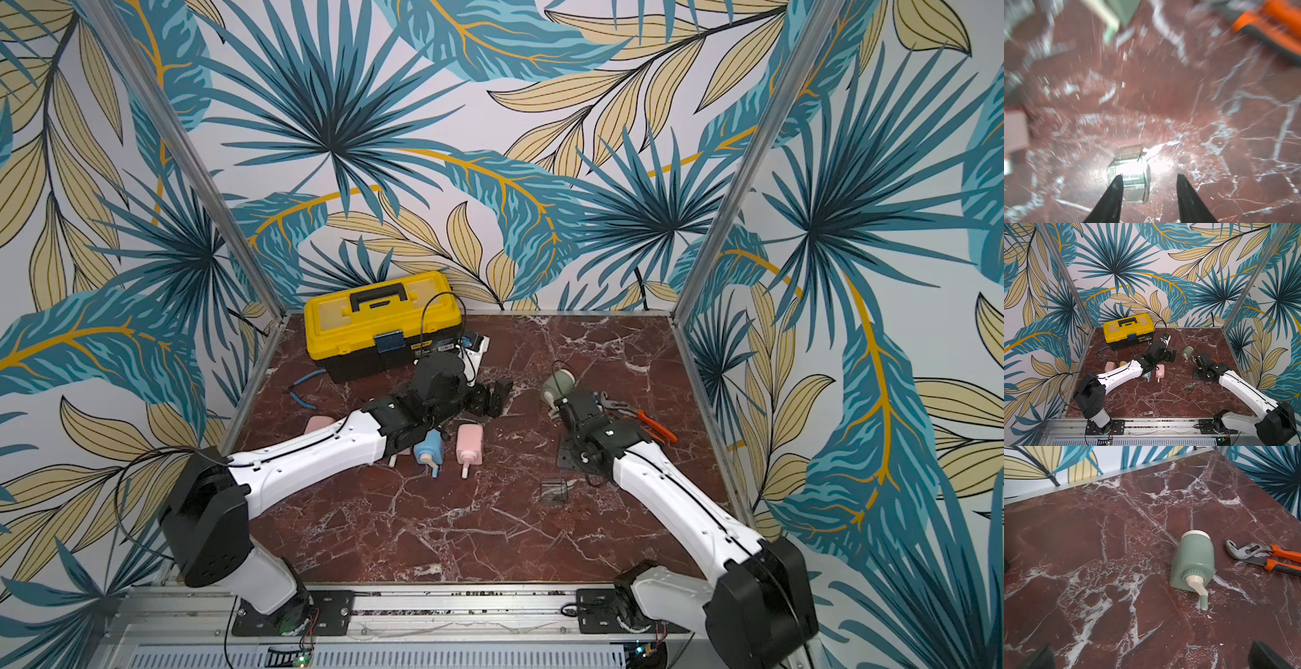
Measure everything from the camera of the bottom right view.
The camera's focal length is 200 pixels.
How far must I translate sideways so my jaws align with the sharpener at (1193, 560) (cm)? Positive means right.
5.9
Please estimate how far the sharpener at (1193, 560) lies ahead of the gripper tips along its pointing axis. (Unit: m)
0.181
